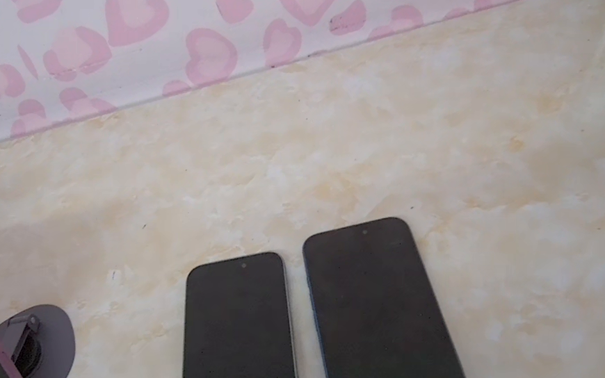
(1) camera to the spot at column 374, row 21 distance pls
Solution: Around 20.5 inches
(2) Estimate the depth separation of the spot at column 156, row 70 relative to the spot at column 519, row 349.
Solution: Around 9.5 inches
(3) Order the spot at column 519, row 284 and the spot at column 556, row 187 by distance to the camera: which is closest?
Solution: The spot at column 519, row 284
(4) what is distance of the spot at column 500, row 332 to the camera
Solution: Around 11.0 inches
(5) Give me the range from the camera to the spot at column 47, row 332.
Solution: Around 12.2 inches
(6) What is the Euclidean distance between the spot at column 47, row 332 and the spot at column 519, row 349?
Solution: Around 12.1 inches
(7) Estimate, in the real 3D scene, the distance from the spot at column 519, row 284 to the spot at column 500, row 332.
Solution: Around 1.3 inches
